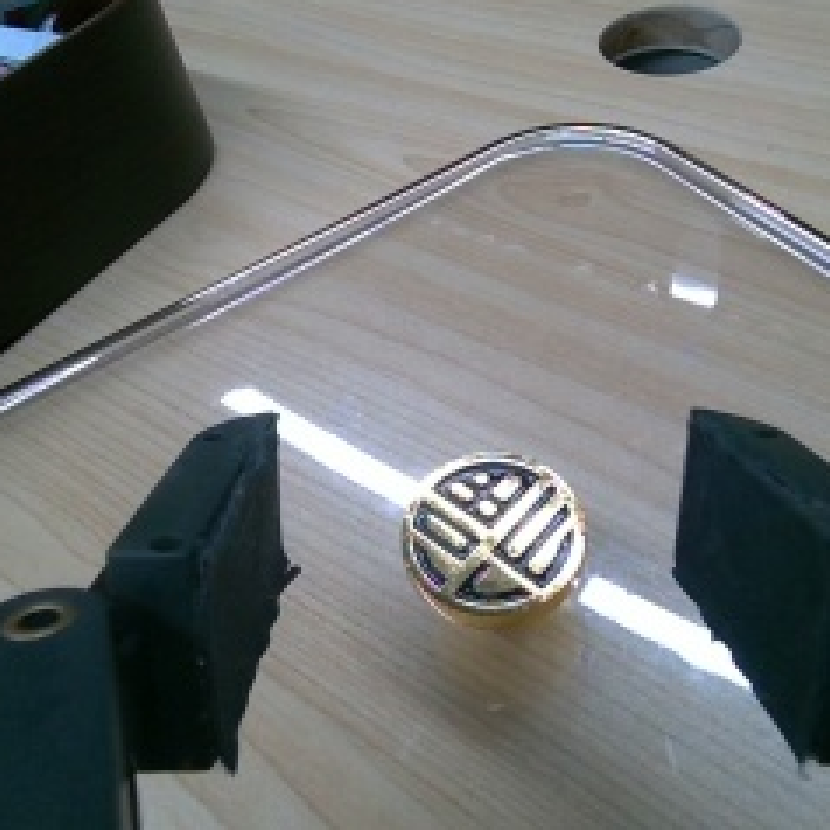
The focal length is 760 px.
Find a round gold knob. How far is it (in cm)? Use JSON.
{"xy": [495, 523], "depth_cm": 13.5}
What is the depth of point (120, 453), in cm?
19.7
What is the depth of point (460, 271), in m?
0.220
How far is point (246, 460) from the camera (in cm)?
8.8
